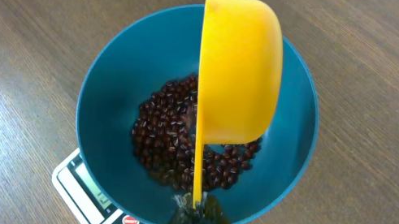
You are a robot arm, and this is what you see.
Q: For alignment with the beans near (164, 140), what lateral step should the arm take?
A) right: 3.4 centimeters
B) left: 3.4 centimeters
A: B) left: 3.4 centimeters
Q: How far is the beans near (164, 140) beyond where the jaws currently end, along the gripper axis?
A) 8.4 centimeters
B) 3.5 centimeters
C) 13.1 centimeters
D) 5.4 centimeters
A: C) 13.1 centimeters
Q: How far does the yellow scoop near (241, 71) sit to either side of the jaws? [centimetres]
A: Right: 1.5 centimeters
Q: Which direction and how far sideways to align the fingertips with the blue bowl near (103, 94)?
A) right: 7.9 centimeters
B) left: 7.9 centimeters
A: B) left: 7.9 centimeters
